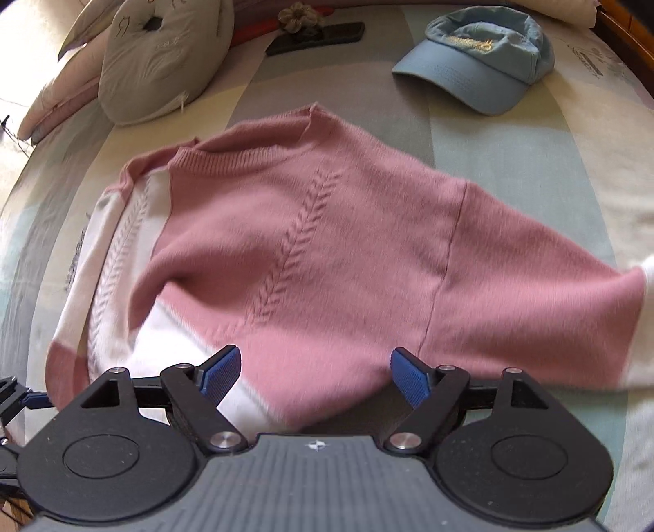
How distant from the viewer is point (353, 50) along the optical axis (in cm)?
33.6

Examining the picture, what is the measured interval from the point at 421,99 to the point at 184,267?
0.292m

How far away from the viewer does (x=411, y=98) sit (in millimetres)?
275

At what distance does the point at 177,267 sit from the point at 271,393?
0.145 meters

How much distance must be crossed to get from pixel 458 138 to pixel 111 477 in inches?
12.56

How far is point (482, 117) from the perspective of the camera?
0.245 m

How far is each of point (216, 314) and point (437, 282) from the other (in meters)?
0.168

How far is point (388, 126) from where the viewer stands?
0.268 meters

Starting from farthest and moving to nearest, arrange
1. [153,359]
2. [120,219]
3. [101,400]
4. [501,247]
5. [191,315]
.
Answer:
1. [120,219]
2. [191,315]
3. [501,247]
4. [153,359]
5. [101,400]

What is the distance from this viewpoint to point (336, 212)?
0.240 m

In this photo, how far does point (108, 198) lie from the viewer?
292 millimetres

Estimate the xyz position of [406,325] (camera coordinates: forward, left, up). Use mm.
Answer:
(194, -59, -29)

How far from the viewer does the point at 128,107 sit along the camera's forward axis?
0.404 meters

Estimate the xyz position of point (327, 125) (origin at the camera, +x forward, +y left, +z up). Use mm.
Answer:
(269, -11, 152)

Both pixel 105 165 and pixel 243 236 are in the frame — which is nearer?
pixel 243 236

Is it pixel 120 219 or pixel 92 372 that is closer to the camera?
pixel 92 372

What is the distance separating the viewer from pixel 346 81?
311 millimetres

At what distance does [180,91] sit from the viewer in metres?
0.377

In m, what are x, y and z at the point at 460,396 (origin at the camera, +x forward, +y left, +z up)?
(0.075, -0.041, -0.033)

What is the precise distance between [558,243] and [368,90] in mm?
255

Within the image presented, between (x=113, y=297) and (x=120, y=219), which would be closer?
(x=113, y=297)

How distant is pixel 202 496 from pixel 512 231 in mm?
240

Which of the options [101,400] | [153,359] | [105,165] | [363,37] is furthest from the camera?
[105,165]
